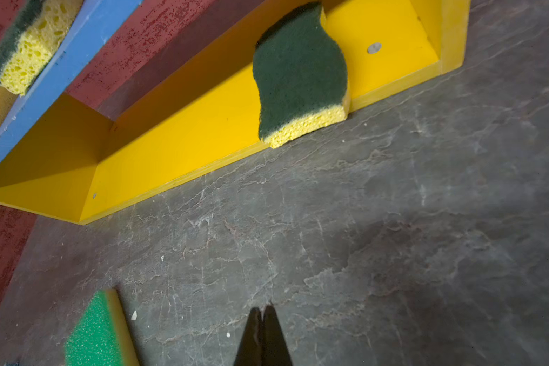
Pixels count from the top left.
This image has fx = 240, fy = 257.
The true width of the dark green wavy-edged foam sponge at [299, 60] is 6.6 centimetres.
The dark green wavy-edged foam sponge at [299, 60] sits 18.0 centimetres from the camera.
